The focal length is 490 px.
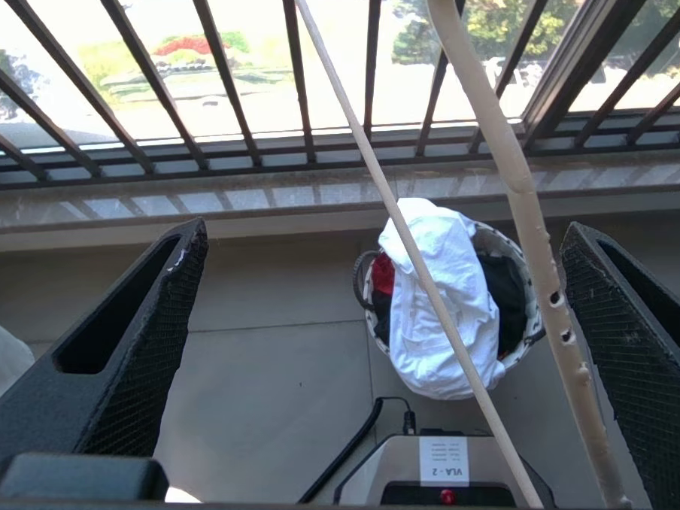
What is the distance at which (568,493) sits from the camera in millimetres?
1225

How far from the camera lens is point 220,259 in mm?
1386

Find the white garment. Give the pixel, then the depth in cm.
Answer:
(467, 302), 94.8 cm

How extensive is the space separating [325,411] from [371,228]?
508 millimetres

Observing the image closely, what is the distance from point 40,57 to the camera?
821 millimetres

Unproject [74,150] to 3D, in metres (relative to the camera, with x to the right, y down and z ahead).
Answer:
(-0.571, -0.224, 1.049)

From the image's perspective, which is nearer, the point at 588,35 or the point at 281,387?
the point at 588,35

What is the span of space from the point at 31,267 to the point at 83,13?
931mm

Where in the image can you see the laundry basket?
(526, 278)

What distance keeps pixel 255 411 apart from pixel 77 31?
95.4 cm

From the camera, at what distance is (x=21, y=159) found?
107.4 centimetres

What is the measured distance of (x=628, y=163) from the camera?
119.3 cm

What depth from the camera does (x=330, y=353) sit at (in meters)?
1.335

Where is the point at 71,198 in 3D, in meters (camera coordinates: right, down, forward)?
(-0.648, -0.135, 1.178)

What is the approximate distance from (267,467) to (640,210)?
124.3 centimetres

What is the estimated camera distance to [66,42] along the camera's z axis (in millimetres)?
779

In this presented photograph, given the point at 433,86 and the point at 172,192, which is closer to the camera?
the point at 433,86

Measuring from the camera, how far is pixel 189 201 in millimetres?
1175

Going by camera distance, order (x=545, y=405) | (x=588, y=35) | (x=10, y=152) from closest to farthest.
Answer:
(x=588, y=35)
(x=10, y=152)
(x=545, y=405)

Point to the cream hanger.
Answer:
[523, 204]
